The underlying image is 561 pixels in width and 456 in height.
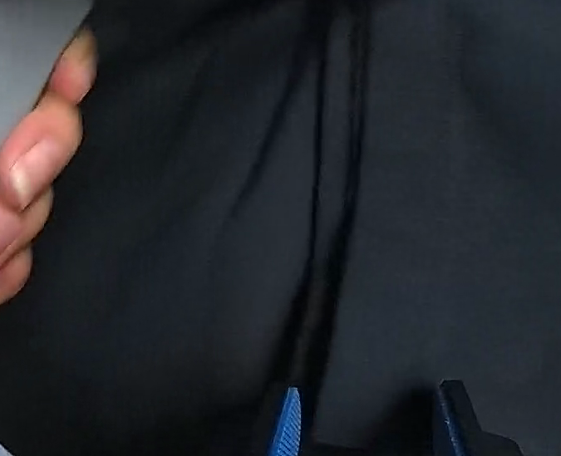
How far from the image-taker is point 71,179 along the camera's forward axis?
0.703 feet

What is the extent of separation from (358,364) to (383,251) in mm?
31

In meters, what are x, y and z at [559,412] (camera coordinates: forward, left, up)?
(0.110, -0.070, -0.047)

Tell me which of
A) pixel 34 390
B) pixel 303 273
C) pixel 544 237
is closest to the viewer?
pixel 544 237

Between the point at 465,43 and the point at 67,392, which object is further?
the point at 67,392

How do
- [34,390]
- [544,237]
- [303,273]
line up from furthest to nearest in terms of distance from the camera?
[34,390], [303,273], [544,237]

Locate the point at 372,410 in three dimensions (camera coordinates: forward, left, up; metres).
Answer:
(0.128, -0.024, -0.048)

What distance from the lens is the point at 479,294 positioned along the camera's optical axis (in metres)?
0.125

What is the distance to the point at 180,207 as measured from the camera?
0.569ft

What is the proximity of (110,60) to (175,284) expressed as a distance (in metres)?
0.123

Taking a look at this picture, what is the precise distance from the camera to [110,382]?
0.167m

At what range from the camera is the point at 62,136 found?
0.111 m

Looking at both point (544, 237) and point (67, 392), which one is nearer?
point (544, 237)

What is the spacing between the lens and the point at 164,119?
0.639 feet

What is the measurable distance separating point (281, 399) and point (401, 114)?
89 mm

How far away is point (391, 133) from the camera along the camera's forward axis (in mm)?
146

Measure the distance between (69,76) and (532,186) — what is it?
0.122 metres

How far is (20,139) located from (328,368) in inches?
3.86

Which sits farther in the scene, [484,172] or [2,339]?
[2,339]

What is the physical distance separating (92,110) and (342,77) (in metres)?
0.124

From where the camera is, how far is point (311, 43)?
0.168m

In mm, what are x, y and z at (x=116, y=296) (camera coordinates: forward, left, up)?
(178, 60, -24)

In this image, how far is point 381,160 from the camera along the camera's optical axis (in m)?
0.145
